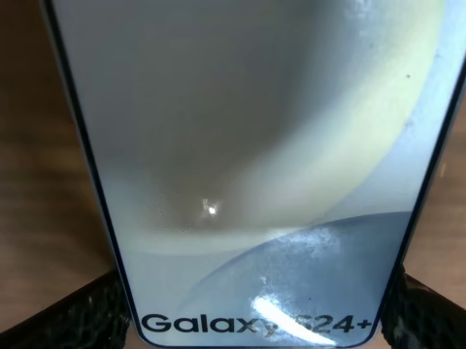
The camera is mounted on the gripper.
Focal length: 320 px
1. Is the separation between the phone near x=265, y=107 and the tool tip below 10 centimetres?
Yes
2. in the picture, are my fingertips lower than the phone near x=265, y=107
Yes
